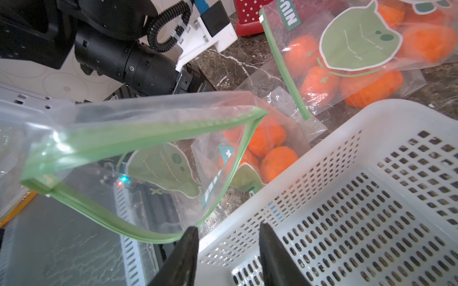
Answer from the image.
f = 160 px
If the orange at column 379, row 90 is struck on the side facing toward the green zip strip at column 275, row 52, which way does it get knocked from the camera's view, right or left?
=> right
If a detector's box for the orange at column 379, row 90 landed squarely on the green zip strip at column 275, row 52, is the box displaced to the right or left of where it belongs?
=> left
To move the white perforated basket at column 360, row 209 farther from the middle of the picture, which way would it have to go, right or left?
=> right
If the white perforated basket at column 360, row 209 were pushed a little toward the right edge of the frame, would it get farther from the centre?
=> yes
